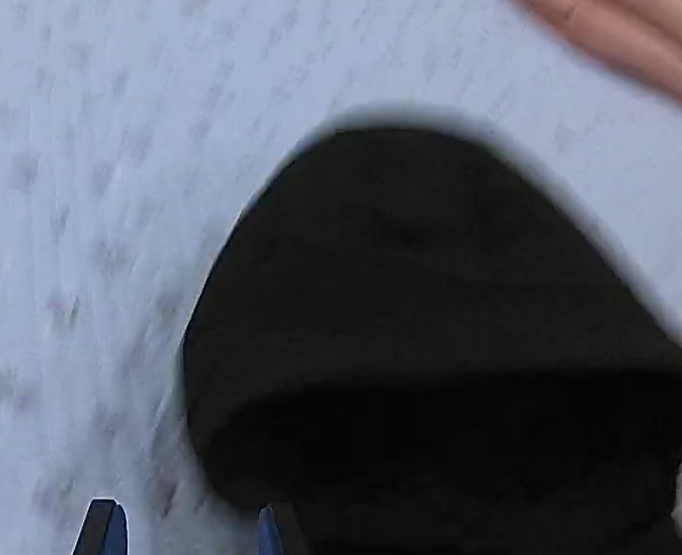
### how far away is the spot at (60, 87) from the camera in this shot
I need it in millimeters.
Roughly 290 mm.

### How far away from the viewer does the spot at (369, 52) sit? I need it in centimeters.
46.7 cm.

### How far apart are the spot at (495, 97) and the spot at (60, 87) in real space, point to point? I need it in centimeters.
My estimate is 37.8 cm.

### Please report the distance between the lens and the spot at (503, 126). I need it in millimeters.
I'd estimate 497 mm.

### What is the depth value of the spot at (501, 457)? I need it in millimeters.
204 mm, roughly.

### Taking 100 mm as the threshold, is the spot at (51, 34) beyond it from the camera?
Yep.

